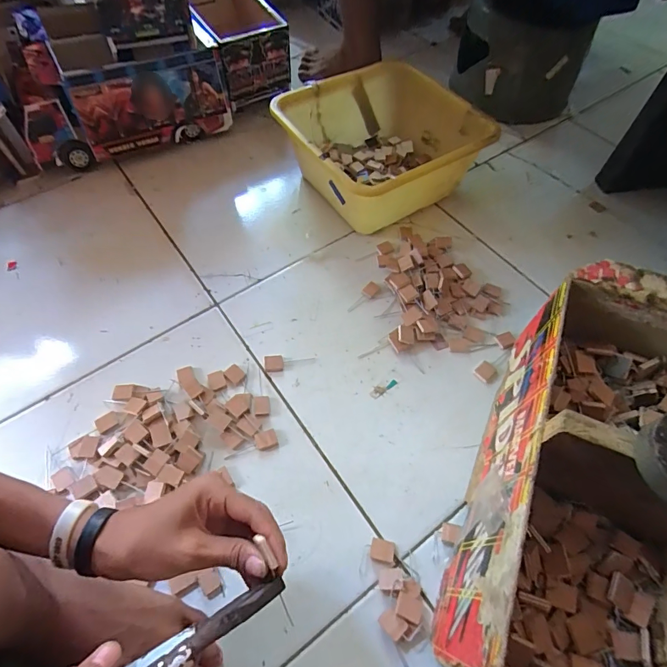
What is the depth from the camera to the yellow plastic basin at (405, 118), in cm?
67.2
